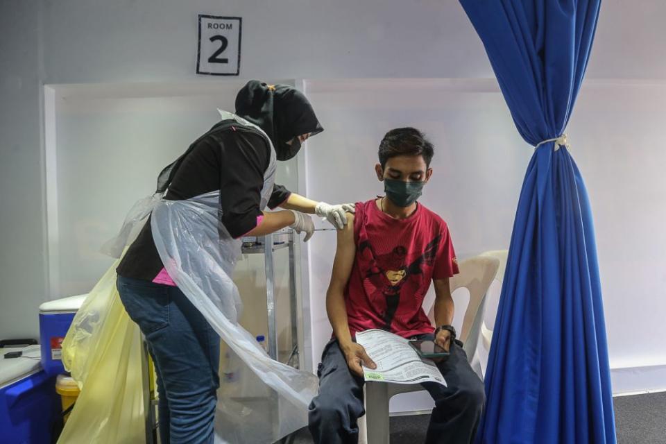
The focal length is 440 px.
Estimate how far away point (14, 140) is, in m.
1.77
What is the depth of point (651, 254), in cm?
188.6
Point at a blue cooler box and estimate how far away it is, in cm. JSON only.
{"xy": [56, 330], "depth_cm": 149.2}
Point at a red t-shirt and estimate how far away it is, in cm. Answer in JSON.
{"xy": [396, 268], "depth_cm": 134.6}
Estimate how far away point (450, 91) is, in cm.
184.0
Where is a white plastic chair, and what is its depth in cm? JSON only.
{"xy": [492, 308], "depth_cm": 185.0}
